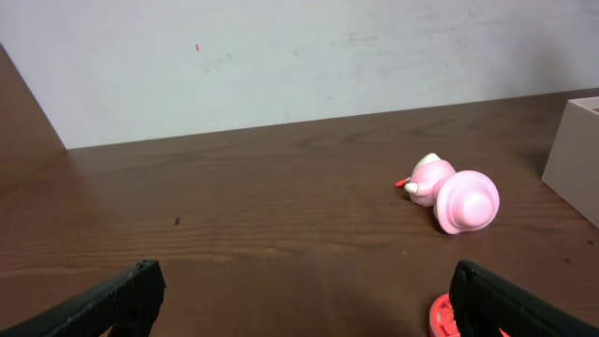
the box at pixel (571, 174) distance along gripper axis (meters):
0.216
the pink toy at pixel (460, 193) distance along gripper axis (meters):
0.184
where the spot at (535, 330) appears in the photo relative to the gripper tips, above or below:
below
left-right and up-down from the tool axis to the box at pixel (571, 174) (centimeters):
right by 28.9; down by 7.4
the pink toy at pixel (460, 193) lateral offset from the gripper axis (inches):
right by 6.1
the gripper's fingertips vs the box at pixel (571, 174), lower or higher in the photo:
lower
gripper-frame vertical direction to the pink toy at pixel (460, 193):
down
